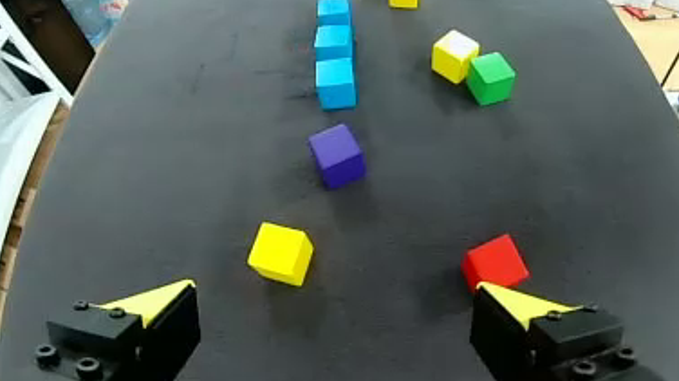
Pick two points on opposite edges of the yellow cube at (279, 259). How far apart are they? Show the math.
Real span ≈ 3.5 cm
Edges: (274, 281), (287, 228)
Span in the image = √((287 - 274)² + (281 - 228)²) = 55 px
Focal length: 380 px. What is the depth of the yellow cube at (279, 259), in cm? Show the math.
Depth = focal length × real span / span in the image = 380 × 3.5 / 55 = 24.2 cm
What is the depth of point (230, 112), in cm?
34.1
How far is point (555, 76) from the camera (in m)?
0.32
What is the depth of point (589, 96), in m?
0.30
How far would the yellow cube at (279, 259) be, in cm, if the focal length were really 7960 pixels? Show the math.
Depth = focal length × real span / span in the image = 7960 × 3.5 / 55 = 506.5 cm
